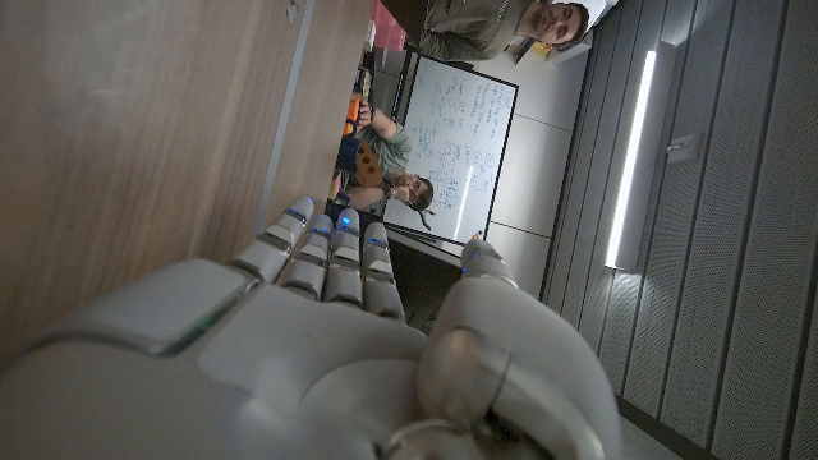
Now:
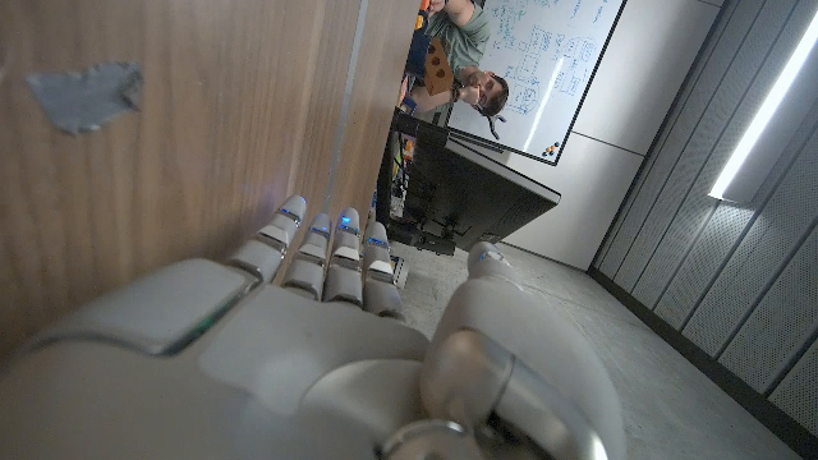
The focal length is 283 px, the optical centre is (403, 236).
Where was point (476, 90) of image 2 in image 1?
[405, 188]
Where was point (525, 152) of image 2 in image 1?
[455, 240]
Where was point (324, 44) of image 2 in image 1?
[242, 118]
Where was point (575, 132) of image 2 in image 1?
[493, 221]
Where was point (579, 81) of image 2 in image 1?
[488, 181]
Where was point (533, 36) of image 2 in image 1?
[447, 148]
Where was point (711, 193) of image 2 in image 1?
[606, 264]
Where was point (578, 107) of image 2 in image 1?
[491, 202]
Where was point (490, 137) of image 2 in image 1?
[422, 229]
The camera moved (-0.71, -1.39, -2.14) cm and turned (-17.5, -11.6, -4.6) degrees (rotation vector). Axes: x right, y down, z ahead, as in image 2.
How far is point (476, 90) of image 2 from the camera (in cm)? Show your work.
Match in image 1: (405, 188)
Lens distortion: small, but non-square pixels can throw off triangulation
Depth by eye ≈ 147.6 cm
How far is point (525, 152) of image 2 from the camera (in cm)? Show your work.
Match in image 1: (455, 240)
Lens distortion: small
With the camera's turn undone = (455, 240) rotated by (17.5, 11.6, 4.6) degrees = (525, 156)
Parallax in y = 156 - 152 = 4 px, too small to triangulate
Depth by eye ≈ 189.0 cm
